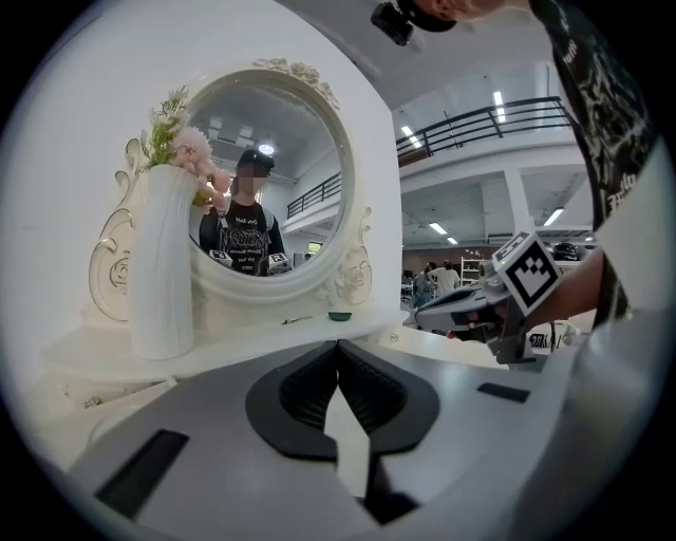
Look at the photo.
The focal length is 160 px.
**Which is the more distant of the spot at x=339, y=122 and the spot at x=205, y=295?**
That's the spot at x=339, y=122.

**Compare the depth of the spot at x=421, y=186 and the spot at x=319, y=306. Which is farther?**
Looks like the spot at x=421, y=186.

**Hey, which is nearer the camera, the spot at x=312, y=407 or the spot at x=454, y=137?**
Going with the spot at x=312, y=407.

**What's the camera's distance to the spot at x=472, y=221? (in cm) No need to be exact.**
Its depth is about 325 cm.

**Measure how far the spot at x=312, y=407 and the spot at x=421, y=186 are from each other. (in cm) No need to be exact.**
Looks like 304 cm.

